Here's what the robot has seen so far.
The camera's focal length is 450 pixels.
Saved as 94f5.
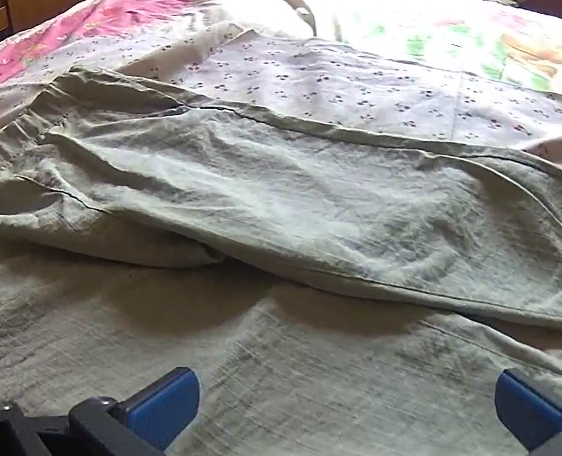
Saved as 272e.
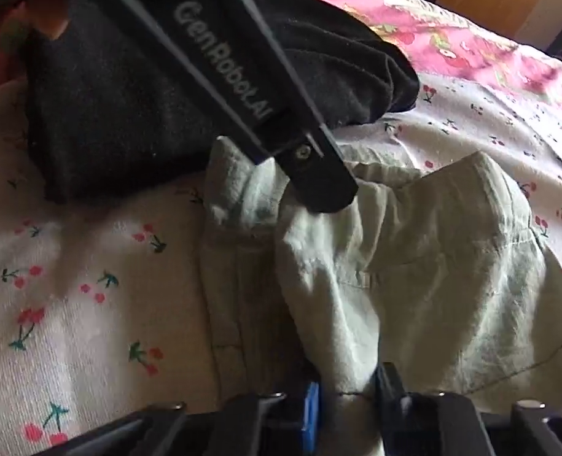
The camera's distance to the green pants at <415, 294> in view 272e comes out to 0.144 m.
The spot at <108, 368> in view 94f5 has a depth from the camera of 0.220 m.
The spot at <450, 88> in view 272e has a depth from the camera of 0.316 m.
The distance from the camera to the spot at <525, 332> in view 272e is 0.139 m.
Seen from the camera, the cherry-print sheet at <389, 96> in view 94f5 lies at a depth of 0.447 m.
